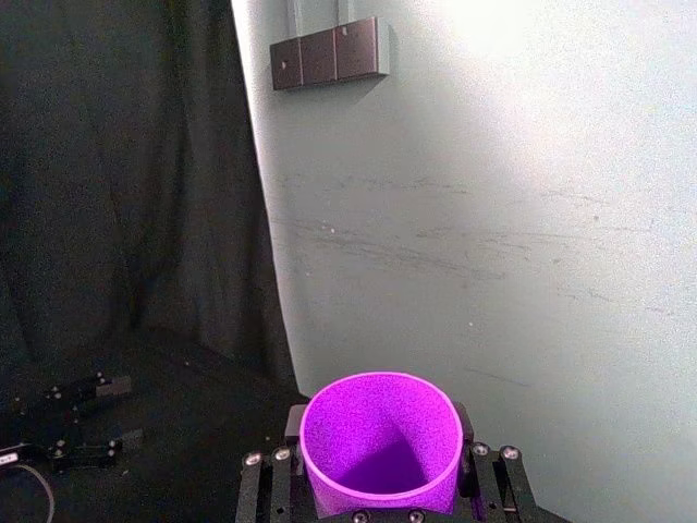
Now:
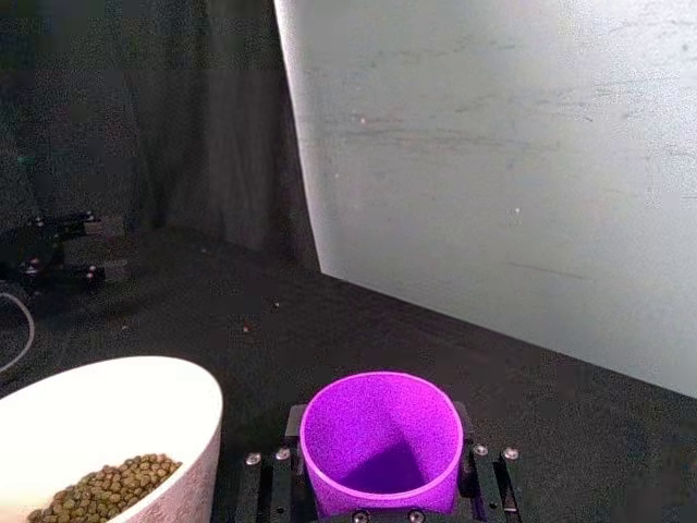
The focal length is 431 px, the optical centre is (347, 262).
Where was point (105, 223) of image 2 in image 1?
[116, 385]
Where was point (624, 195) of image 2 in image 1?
[557, 323]
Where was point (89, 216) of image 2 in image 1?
[100, 379]
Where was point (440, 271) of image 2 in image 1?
[404, 369]
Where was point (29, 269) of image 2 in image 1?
[57, 454]
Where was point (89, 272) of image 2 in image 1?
[110, 450]
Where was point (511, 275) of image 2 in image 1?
[467, 378]
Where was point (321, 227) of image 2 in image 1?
[291, 317]
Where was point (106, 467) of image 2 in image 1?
out of view
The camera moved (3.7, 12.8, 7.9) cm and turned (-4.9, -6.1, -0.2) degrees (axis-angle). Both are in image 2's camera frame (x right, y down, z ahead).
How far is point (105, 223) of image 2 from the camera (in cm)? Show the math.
In image 1: (116, 385)
Lens distortion: small
Without the rotation = (116, 385) rotated by (4.9, 6.1, 0.2) degrees = (176, 340)
Shift in y = 340 - 223 = 117 px
Pixels from centre = 340 - 262 = 78 px
Depth = (focal length * move down - pixels from centre * move ahead) / shift = (431 * 12.8 - 78 * 7.9) / 117 = (5516.8 - 616.2) / 117 = 4900.6 / 117 = 41.9 cm
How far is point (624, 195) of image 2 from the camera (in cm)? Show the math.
In image 1: (557, 323)
Lens distortion: small
Without the rotation = (557, 323) rotated by (4.9, 6.1, 0.2) degrees = (615, 289)
Shift in y = 289 - 195 = 94 px
Pixels from centre = 289 - 262 = 27 px
Depth = (focal length * move down - pixels from centre * move ahead) / shift = (431 * 12.8 - 27 * 7.9) / 94 = (5516.8 - 213.3) / 94 = 5303.5 / 94 = 56.4 cm
